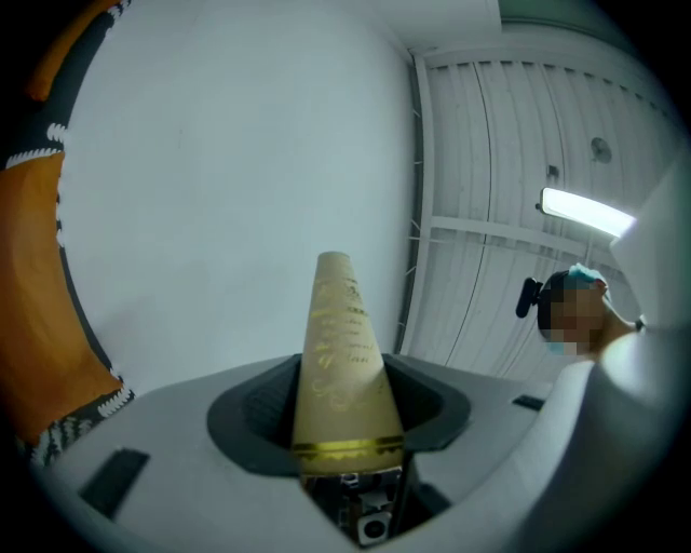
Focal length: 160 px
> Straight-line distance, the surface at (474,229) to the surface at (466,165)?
I get 0.632 meters.
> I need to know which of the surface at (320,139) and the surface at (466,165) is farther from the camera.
It would be the surface at (466,165).
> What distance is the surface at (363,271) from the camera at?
Looks like 1.007 meters.
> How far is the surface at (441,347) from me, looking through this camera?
1.692 meters, roughly.
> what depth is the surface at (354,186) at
Looks like 0.788 meters.
